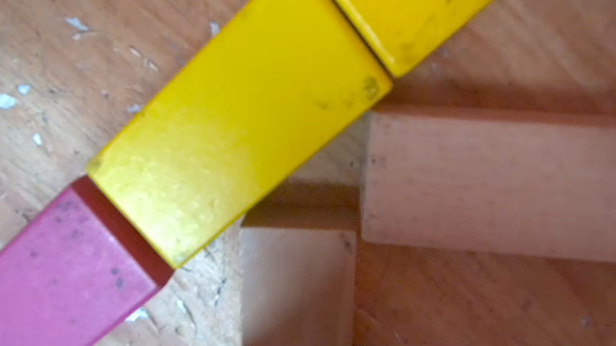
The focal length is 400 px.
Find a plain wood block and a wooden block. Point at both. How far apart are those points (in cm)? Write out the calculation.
Plain wood block: pixel (295, 243), depth ≈ 8.2 cm
Wooden block: pixel (287, 76), depth ≈ 7.3 cm
Difference in the image plane ≈ 3.1 cm
Depth difference = 8.2 - 7.3 = 0.9 cm
Total distance = √(difference in the image plane² + depth difference²) = √(3.1² + 0.9²) = 3.2 cm
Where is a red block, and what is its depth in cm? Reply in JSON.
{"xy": [79, 270], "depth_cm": 8.5}
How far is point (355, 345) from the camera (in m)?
0.100
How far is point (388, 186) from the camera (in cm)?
7.7
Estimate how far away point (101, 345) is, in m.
0.108
